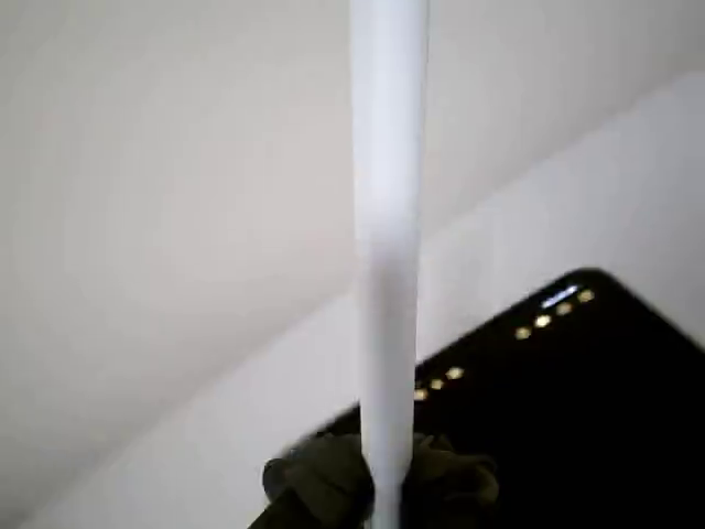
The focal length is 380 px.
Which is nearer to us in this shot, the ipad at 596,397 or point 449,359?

the ipad at 596,397

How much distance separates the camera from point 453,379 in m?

0.186 m

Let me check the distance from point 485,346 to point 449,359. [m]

0.018 m

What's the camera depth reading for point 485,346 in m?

0.186 m

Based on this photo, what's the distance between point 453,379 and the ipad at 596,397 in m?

0.058 m

